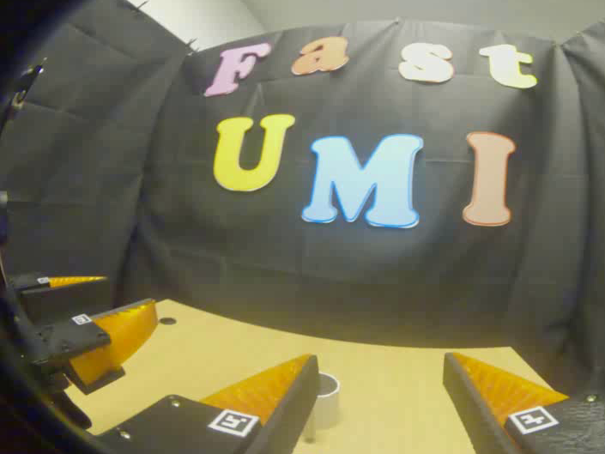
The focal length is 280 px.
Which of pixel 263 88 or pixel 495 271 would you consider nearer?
pixel 495 271

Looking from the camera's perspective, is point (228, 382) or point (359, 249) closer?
point (228, 382)

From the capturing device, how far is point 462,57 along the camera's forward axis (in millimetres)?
690

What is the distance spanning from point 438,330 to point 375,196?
18.58 inches

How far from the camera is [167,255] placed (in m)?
0.955

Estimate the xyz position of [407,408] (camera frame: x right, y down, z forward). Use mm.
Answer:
(147, 354, 345)

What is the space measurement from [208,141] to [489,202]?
3.230ft

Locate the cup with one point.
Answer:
(324, 401)

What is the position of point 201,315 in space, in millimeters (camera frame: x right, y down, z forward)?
(-324, 289, 755)

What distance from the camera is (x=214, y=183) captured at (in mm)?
923

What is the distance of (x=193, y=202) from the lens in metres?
0.941

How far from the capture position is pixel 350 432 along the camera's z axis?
29.8 cm

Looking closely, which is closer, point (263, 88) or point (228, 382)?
point (228, 382)

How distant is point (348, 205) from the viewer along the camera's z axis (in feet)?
2.488

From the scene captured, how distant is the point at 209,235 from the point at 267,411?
0.878 m

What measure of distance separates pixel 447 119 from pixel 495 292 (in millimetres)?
609

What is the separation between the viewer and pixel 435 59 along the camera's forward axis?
2.375ft

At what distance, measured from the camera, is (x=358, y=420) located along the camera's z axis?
328 millimetres
